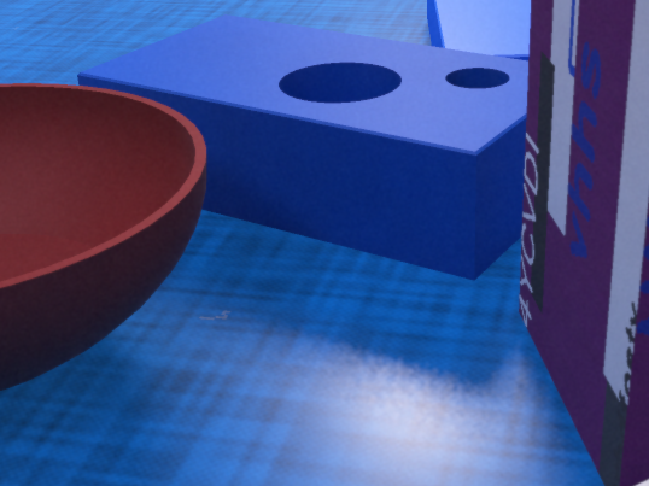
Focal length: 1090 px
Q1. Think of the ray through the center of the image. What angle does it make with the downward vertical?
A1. ~63°

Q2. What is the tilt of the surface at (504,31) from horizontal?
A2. ~0°

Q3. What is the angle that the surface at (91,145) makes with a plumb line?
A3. ~26°

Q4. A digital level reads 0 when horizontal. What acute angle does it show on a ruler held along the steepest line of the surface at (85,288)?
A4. ~78°

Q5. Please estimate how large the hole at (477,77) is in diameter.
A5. ~1.4 cm

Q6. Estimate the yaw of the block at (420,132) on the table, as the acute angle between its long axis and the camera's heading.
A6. ~54°

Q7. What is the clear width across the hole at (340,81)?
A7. ~2.7 cm

